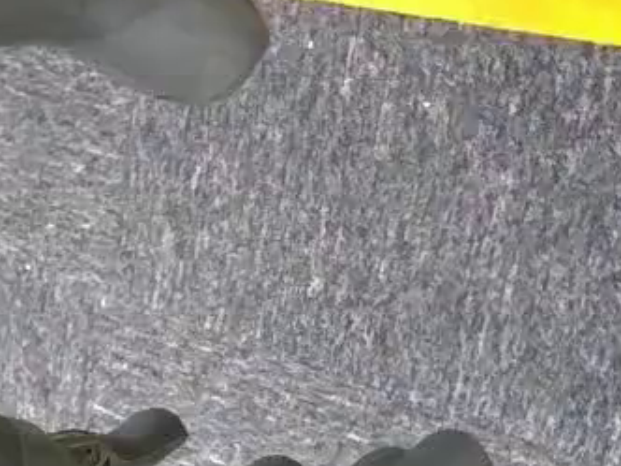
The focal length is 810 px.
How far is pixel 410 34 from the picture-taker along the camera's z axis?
2.083 ft

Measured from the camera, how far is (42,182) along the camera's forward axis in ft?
2.644

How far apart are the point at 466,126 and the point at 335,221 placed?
0.432 ft

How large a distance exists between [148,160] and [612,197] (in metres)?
0.401

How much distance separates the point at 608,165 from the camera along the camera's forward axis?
23.07 inches

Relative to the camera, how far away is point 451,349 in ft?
2.122

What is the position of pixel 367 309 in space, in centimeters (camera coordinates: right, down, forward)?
(4.6, 6.4, 67.3)

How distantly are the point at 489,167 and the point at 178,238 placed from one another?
0.950 feet

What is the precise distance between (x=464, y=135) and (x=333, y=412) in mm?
258

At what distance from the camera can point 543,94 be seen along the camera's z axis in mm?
599

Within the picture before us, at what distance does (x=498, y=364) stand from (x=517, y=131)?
7.02 inches

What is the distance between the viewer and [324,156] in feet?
2.213

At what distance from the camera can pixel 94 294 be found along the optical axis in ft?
2.598

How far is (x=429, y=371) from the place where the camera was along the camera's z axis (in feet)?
2.155

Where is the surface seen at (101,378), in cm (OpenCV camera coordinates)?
(-21.0, 14.7, 79.8)

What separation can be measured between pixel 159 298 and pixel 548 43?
0.405 metres

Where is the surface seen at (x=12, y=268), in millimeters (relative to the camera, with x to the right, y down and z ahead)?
(-315, 38, 835)

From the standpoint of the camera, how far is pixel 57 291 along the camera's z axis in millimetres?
811

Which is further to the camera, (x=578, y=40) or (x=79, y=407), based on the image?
(x=79, y=407)
